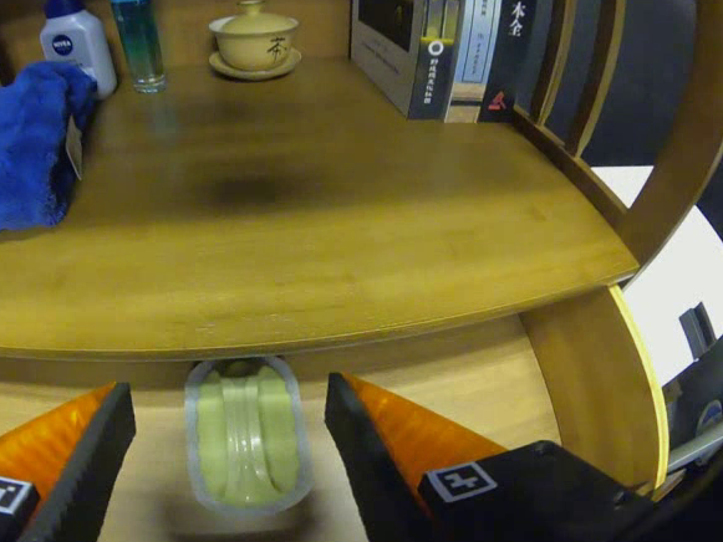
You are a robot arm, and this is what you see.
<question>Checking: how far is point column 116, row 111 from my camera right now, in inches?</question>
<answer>Around 11.3 in.</answer>
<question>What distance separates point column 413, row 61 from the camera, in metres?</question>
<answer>0.283 m from the camera.</answer>
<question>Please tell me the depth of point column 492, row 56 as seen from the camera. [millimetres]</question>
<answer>Its depth is about 280 mm.</answer>
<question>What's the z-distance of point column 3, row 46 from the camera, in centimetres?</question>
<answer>Somewhere near 24.1 cm.</answer>
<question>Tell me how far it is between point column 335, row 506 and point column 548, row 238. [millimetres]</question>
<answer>Best guess: 237 mm.</answer>
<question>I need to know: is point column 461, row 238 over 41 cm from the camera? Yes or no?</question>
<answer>No</answer>
